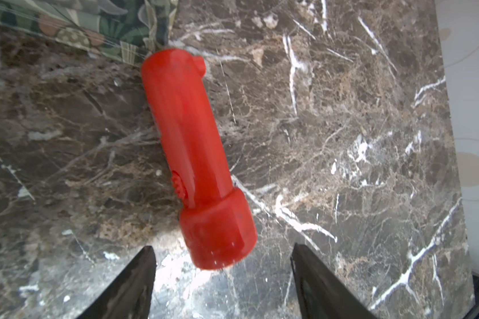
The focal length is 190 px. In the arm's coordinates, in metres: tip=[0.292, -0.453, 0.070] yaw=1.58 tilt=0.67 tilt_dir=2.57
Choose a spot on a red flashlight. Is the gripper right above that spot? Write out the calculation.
Red flashlight: at (191, 142)
Where the gripper would land: (214, 246)
Offset right in the picture ≈ -0.012 m
Offset up in the picture ≈ 0.054 m
Picture right, in the arm's axes = (cos(yaw), sin(yaw)) = (cos(1.58), sin(1.58)) = (-0.009, 1.000)
Picture up, in the arm's axes = (-sin(yaw), cos(yaw)) = (-1.000, -0.009)
Move = offset right × picture right + offset up × picture up = -0.012 × (-0.009, 1.000) + 0.054 × (-1.000, -0.009) = (-0.054, -0.012) m
New position = tip + move = (0.292, -0.453) + (-0.054, -0.012) = (0.238, -0.465) m
Distance to move = √((-0.054)² + (-0.012)²) = 0.055 m
Lined up (within 0.02 m)? 0.055 ≥ 0.02, so no
